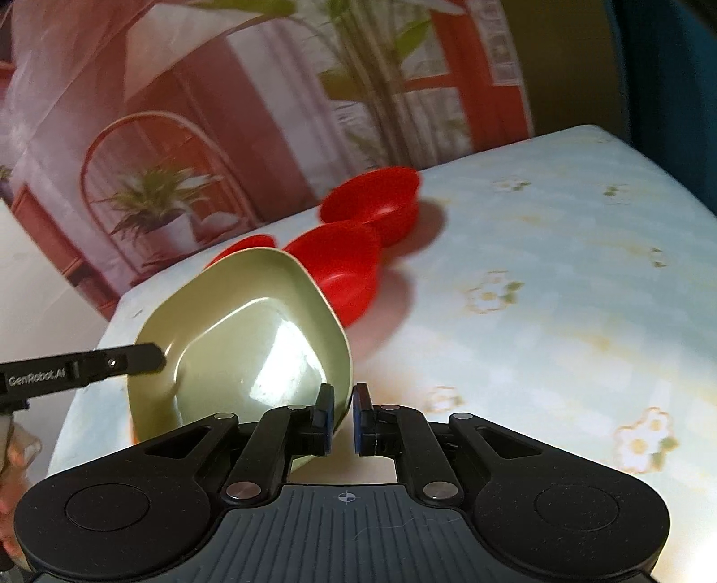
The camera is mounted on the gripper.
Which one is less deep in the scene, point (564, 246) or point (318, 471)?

Point (318, 471)

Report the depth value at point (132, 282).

784 mm

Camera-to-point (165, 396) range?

184 mm

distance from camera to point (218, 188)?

573 mm

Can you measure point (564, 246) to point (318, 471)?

273 mm

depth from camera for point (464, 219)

330 mm

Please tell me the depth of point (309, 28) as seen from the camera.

350 mm

